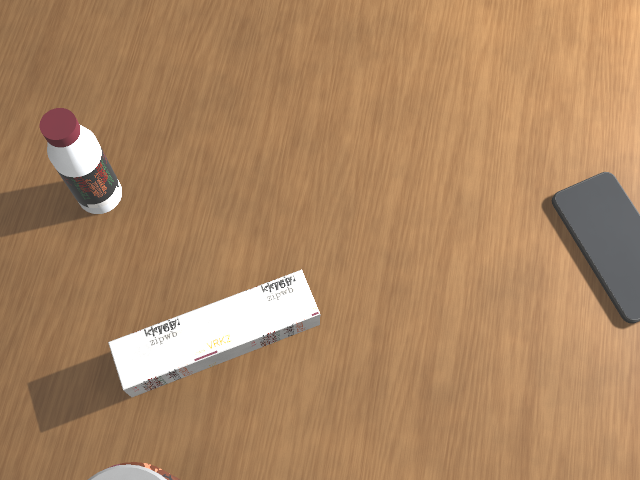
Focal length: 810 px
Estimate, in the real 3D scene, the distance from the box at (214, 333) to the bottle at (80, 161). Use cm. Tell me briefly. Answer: My estimate is 18.6 centimetres.
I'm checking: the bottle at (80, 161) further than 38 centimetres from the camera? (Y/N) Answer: Y
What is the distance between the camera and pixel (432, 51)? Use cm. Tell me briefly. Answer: Depth: 85.0 centimetres.
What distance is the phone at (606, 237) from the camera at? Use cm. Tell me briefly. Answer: Somewhere near 76.6 centimetres.
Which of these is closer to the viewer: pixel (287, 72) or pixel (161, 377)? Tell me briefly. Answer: The closer one is pixel (161, 377).
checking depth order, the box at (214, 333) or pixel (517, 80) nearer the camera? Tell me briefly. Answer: The nearer one is the box at (214, 333).
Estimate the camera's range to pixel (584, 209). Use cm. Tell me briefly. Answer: It's 77.6 centimetres away.
